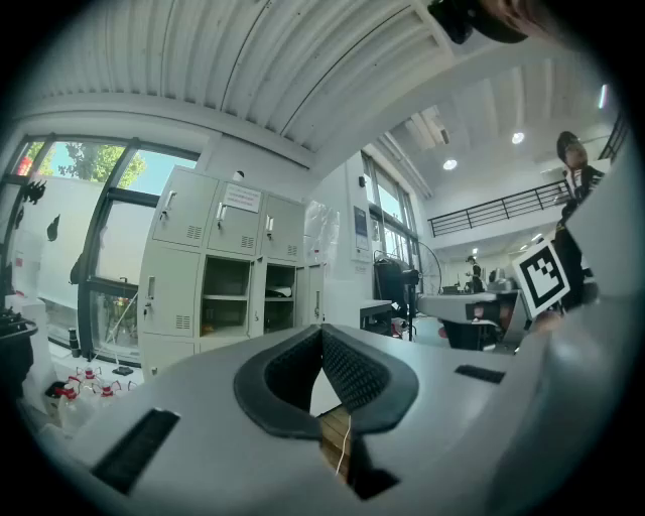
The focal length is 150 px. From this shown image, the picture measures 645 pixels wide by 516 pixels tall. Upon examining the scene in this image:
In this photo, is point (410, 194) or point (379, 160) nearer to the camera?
point (379, 160)

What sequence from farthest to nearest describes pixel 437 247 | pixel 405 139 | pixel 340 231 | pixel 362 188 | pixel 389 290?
pixel 437 247 > pixel 405 139 > pixel 362 188 > pixel 389 290 > pixel 340 231

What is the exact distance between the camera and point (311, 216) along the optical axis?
1240 millimetres

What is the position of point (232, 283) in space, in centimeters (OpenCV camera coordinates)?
(-67.5, 21.7, 104.4)

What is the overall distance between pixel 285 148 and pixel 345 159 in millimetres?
694

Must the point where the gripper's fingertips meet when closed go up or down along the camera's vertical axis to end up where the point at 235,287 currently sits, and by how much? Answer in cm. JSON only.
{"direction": "down", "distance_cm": 19.5}

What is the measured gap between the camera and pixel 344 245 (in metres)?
1.992

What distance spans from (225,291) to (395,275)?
229.4 cm

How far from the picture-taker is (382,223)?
3327mm

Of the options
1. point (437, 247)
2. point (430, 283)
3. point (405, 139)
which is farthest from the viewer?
point (437, 247)

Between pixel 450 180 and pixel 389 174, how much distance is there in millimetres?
2838

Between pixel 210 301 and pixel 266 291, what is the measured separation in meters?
0.419

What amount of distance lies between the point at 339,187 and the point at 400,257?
269.1 centimetres

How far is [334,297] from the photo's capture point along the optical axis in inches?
42.36

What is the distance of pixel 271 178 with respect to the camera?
1.477 m

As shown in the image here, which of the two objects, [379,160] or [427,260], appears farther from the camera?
[427,260]

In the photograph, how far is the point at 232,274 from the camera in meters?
1.053

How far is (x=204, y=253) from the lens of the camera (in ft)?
2.178

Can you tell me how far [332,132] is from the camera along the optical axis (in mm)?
1458

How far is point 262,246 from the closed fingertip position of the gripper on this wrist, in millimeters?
847

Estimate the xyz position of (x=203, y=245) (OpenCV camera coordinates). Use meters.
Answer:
(-0.608, -0.049, 0.665)

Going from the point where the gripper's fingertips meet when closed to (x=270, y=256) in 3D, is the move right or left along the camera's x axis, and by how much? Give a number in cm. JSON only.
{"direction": "left", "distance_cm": 31.7}

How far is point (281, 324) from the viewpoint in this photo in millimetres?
1129

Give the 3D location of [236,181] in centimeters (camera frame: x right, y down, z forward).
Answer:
(-52.7, -45.2, 81.7)

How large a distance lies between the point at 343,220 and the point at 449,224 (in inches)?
219.18

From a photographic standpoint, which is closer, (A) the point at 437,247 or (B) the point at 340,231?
(B) the point at 340,231

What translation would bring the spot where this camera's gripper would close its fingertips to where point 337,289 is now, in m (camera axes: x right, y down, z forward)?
(0.104, 0.204, 0.995)
